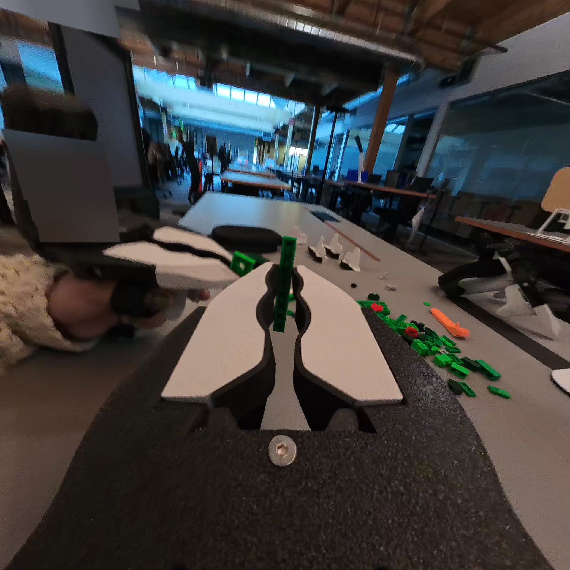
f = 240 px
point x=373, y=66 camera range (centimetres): 431.9
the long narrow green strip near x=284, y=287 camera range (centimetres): 14.6
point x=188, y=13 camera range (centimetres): 347.6
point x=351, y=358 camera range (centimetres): 7.4
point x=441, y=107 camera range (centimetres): 472.1
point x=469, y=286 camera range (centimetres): 43.8
